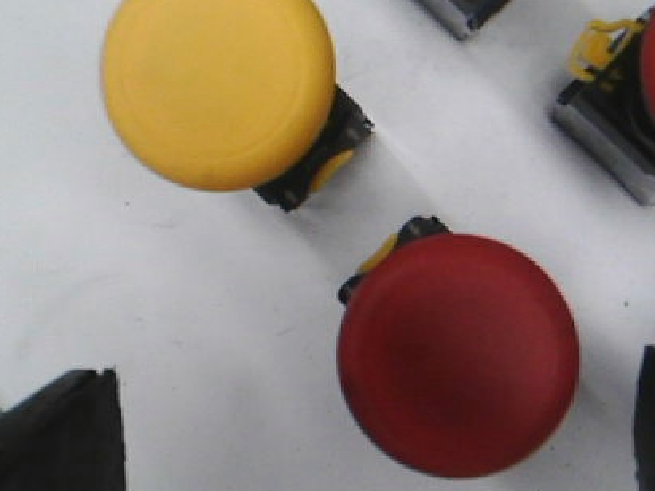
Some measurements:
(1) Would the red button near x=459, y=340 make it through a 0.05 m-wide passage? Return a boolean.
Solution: True
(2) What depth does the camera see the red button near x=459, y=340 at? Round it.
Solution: 0.12 m from the camera.
